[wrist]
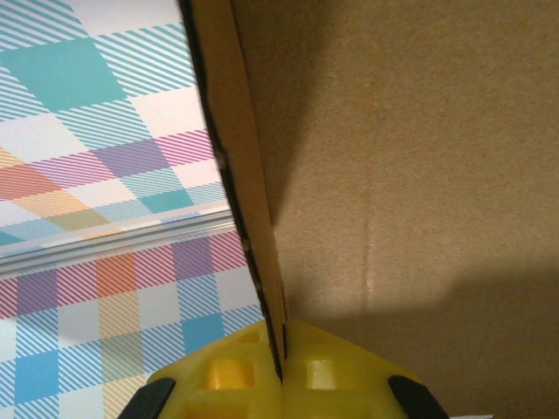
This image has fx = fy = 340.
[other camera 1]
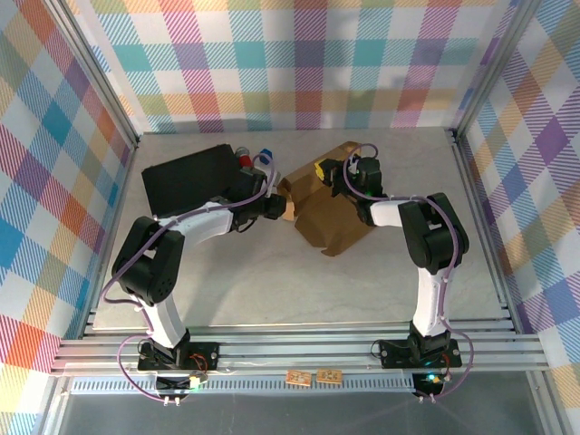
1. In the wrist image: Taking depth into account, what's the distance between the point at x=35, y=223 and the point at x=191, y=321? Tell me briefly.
Roughly 35.9 centimeters.
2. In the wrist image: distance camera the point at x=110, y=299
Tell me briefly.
Maybe 74.9 centimeters.
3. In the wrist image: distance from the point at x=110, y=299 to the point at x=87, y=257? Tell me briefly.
11.4 centimeters
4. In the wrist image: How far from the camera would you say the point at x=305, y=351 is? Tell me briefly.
Around 7.3 centimeters.
